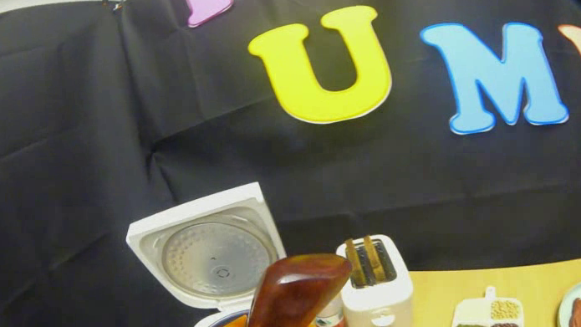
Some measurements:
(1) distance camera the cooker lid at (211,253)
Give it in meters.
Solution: The depth is 0.382 meters.
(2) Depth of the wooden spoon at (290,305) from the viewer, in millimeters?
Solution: Looks like 70 millimeters.
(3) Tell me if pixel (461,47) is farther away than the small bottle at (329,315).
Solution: Yes.
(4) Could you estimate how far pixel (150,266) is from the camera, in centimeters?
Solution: Maybe 35.8 centimeters.
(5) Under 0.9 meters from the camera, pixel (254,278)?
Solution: Yes.
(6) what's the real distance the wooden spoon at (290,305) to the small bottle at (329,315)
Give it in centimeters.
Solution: Estimated: 41.5 centimeters.
